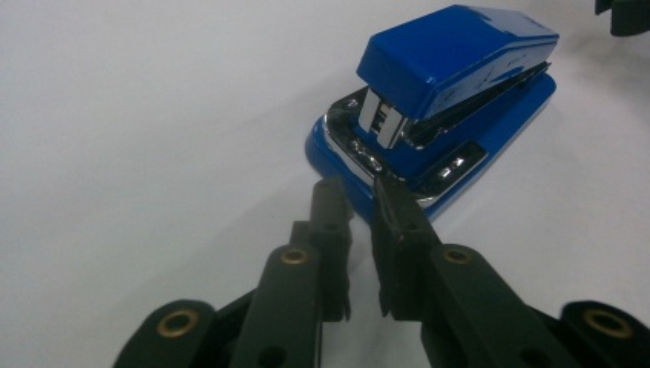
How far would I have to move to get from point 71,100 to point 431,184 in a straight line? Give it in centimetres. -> 13.9 cm.
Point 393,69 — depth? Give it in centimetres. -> 8.8 cm.
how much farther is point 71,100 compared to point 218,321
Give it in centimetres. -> 6.8 cm.
